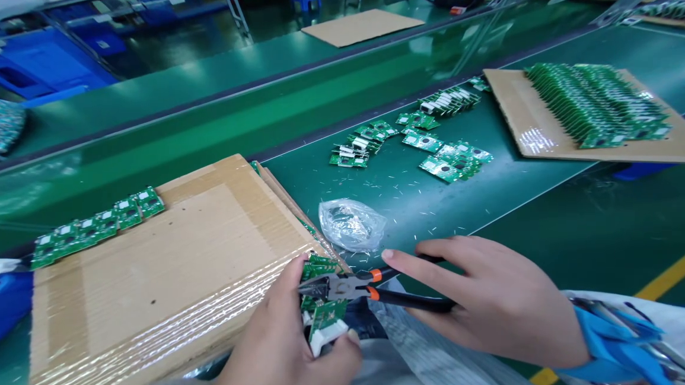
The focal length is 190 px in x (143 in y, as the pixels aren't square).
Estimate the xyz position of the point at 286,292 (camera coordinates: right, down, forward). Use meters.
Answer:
(-0.041, 0.096, 0.127)

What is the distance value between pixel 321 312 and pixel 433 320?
0.292 feet

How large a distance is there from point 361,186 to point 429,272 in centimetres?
23.7

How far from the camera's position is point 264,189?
28.5 centimetres

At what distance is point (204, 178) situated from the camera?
295 mm

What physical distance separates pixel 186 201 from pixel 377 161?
1.166 feet

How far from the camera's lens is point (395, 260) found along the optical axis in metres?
0.14

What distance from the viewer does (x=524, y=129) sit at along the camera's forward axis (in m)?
0.44

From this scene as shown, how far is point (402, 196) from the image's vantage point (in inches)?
13.64

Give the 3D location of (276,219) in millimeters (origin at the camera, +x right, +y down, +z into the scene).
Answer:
(-97, 52, 257)

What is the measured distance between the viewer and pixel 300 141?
41.2 cm

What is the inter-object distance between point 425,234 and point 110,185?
0.70 meters

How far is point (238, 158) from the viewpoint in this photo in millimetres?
320

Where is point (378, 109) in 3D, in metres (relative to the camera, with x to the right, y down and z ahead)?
(0.081, -0.260, 0.472)

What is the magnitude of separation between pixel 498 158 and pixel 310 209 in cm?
38.0

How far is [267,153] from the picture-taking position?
0.39 metres

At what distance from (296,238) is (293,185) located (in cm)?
14.8

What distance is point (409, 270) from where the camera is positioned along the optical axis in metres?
0.14
